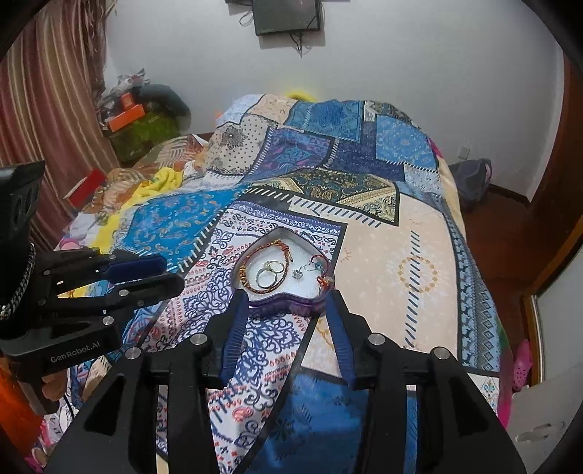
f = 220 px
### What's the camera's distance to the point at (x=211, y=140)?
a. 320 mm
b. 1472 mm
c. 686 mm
c.

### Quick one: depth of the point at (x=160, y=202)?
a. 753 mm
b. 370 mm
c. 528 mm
b.

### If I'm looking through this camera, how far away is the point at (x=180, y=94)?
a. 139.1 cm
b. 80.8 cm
a.

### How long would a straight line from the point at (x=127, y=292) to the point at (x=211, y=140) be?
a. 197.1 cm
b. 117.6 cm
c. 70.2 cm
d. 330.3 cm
c.

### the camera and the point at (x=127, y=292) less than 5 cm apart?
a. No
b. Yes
a.

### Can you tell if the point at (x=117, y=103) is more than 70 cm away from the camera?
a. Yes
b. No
a.

